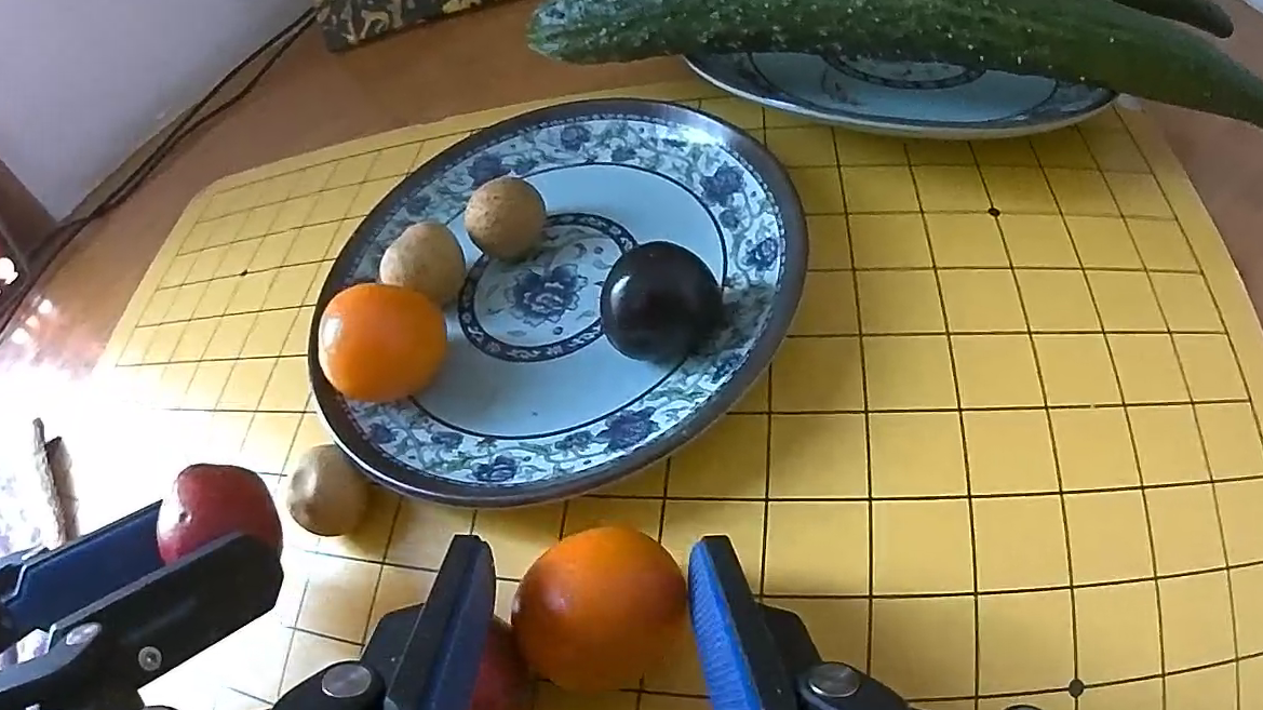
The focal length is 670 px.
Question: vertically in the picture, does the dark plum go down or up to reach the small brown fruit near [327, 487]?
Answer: down

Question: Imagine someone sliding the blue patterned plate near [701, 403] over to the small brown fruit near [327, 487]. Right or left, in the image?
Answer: left

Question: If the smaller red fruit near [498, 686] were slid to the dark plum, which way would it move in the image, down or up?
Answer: up

